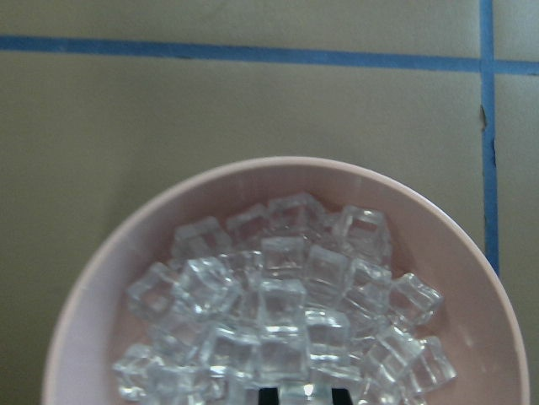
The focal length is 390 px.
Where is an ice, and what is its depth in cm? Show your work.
Position in the image: (281, 314)
Edges: (281, 280), (281, 332)
Size in pixels = 332 - 280 = 52 px
Real size ~ 2.6 cm
Depth = focal length * real size / size in pixels = 390 * 2.6 / 52 = 19.5 cm
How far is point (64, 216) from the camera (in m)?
0.248
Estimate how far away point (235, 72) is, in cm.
26.2
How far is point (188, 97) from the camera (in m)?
0.259
